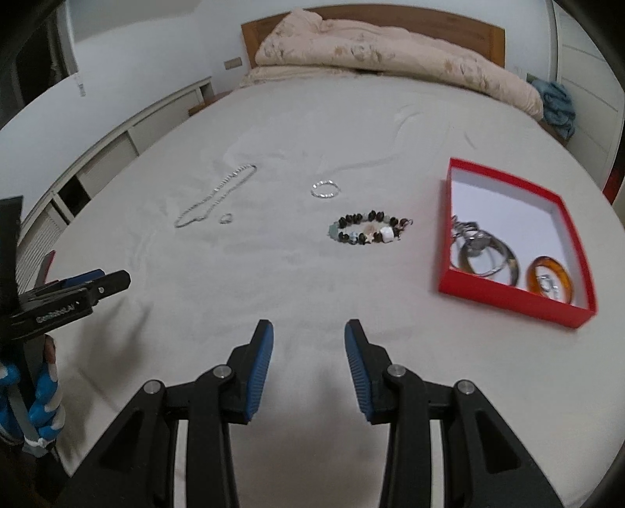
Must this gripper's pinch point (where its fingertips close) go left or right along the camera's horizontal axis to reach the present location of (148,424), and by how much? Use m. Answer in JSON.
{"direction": "left", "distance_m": 0.049}

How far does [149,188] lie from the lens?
439mm

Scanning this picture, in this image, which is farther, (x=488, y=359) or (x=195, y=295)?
(x=195, y=295)

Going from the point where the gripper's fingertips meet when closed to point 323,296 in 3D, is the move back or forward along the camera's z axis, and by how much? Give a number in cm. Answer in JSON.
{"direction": "forward", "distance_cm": 8.6}

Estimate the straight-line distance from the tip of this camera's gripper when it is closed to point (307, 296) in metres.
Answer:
0.088

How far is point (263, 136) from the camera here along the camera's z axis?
1.581 ft

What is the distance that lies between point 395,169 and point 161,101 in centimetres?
174.0

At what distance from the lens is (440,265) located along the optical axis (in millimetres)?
216

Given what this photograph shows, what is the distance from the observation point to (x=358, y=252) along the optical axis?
9.47 inches

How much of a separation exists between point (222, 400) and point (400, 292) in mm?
180

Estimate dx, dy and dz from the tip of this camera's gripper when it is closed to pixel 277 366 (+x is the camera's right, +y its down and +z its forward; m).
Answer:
(-0.026, 0.047, 0.051)

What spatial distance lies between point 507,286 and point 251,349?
0.197 metres

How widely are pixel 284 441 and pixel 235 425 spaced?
0.135 feet

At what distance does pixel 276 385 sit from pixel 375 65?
1337 millimetres

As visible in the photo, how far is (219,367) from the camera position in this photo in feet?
0.252

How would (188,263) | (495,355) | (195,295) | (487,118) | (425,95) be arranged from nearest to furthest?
(495,355)
(195,295)
(188,263)
(487,118)
(425,95)

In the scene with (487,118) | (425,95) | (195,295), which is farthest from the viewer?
(425,95)

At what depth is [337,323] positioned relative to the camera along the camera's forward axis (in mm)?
197

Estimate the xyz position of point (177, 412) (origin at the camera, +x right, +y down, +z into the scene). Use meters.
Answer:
(-0.046, 0.052, 0.062)

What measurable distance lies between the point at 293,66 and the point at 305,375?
1465 millimetres

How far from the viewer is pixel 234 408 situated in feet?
0.209

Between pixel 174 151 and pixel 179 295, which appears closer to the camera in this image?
pixel 179 295

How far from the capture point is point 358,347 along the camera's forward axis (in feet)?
0.310

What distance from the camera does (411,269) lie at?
0.218m

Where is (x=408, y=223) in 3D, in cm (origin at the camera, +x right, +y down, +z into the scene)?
(11.3, -4.5, 25.4)

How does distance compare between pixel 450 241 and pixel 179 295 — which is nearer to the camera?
pixel 450 241

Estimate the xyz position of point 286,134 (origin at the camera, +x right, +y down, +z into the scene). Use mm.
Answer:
(-48, -276, 463)
